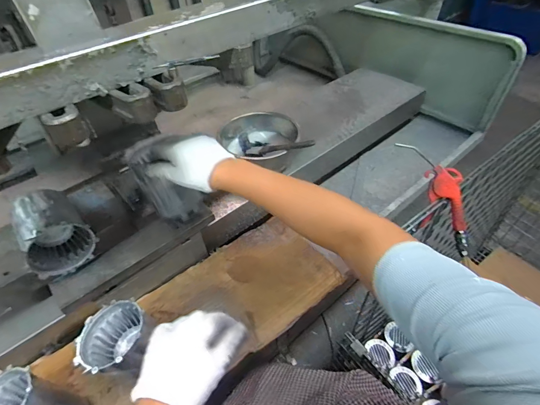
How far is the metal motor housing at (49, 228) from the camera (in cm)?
49.6
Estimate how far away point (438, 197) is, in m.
0.603
